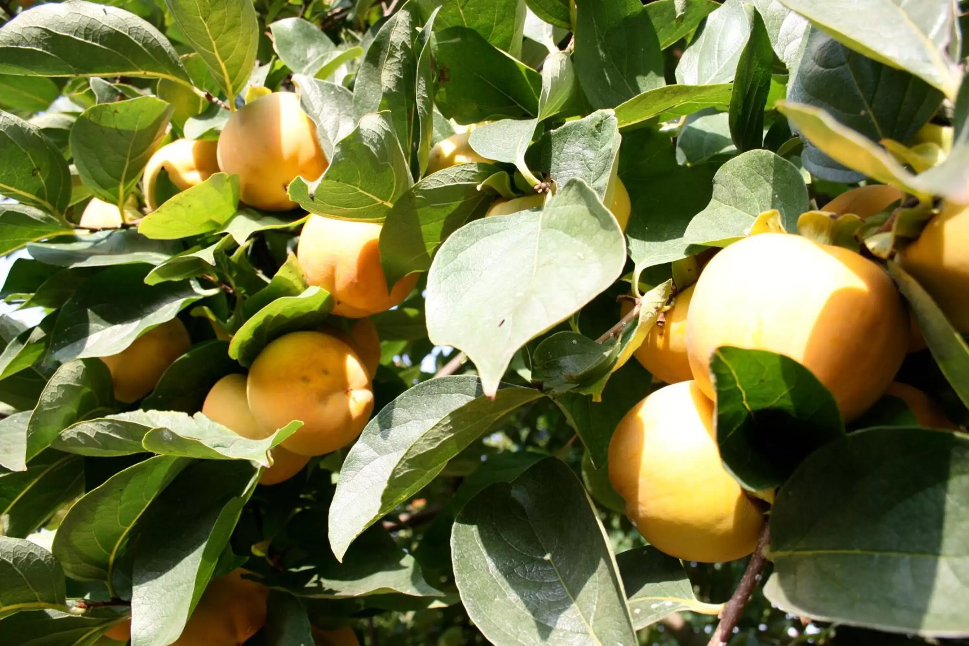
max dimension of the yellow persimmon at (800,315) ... 68 mm
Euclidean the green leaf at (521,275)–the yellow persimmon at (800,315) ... 88 mm
